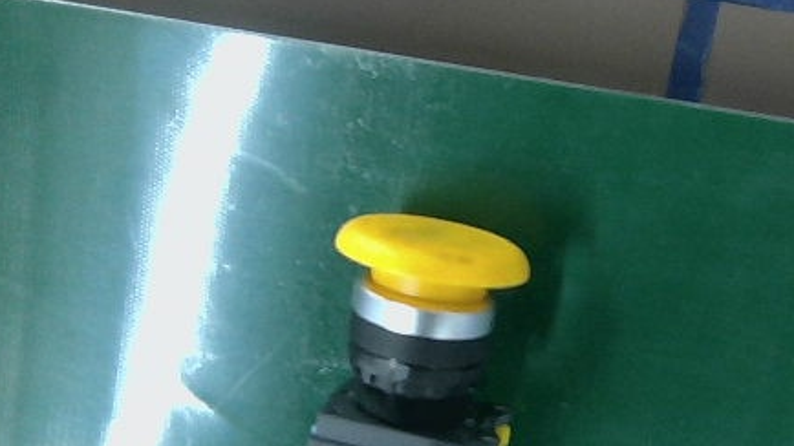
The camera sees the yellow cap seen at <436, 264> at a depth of 16 centimeters.
